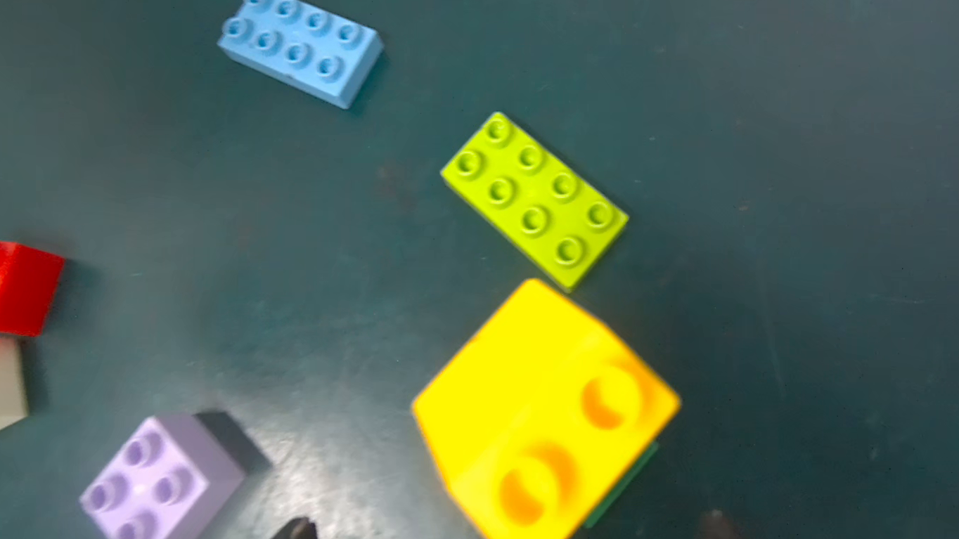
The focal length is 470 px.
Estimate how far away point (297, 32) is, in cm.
20.6
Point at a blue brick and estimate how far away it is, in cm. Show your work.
Location: (310, 48)
Edge pixels: (235, 14), (368, 73)
Size in pixels = √((368 − 235)² + (73 − 14)²) = 145 px
Actual size ≈ 6.6 cm
Distance = focal length × actual size ÷ size in pixels = 470 × 6.6 ÷ 145 = 21.4 cm
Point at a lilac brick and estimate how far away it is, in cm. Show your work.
Location: (159, 492)
Edge pixels: (117, 455), (204, 528)
Size in pixels = √((204 − 117)² + (528 − 455)²) = 114 px
Actual size ≈ 3.6 cm
Distance = focal length × actual size ÷ size in pixels = 470 × 3.6 ÷ 114 = 14.8 cm
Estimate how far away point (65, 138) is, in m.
0.22
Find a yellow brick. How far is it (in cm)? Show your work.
Location: (539, 414)
Edge pixels: (459, 504), (615, 335)
Size in pixels = √((615 − 459)² + (504 − 335)²) = 230 px
Actual size ≈ 3.6 cm
Distance = focal length × actual size ÷ size in pixels = 470 × 3.6 ÷ 230 = 7.4 cm
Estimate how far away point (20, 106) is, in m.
0.23
